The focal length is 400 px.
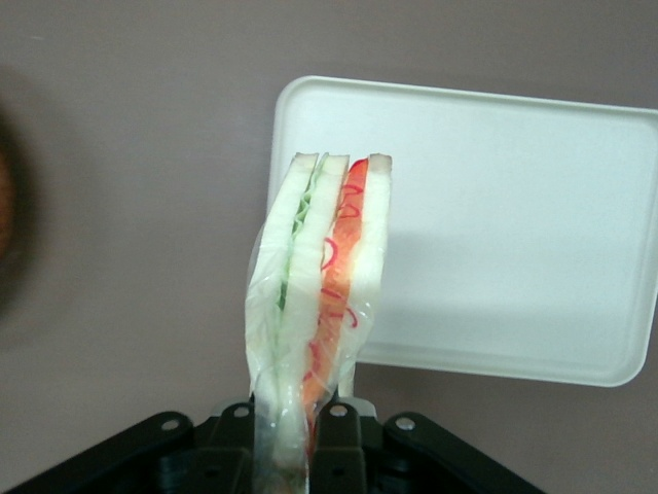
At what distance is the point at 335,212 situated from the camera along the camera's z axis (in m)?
0.158

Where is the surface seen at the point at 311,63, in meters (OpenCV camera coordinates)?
(-0.020, -0.178, 0.374)

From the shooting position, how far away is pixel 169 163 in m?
0.386

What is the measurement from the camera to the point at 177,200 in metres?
0.390

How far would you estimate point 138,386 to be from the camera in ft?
1.340

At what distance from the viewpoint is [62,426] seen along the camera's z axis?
16.33 inches

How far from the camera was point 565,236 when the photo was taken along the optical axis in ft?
1.251

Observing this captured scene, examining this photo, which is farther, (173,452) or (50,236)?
(50,236)

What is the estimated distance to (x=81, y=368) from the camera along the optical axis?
408 mm

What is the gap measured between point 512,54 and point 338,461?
1.306ft

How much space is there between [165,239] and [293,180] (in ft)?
0.867

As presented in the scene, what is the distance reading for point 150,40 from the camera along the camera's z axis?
1.232 feet

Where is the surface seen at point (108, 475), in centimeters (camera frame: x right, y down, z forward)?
(-5.1, 5.1, 9.0)

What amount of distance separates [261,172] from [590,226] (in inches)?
12.61

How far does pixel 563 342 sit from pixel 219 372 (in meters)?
0.345

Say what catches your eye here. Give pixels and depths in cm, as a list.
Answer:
- tray (513, 227): 38.2 cm
- sandwich (322, 279): 13.8 cm

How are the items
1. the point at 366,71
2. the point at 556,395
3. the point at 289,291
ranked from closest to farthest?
the point at 289,291 → the point at 366,71 → the point at 556,395

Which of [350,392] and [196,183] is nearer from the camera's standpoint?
[350,392]
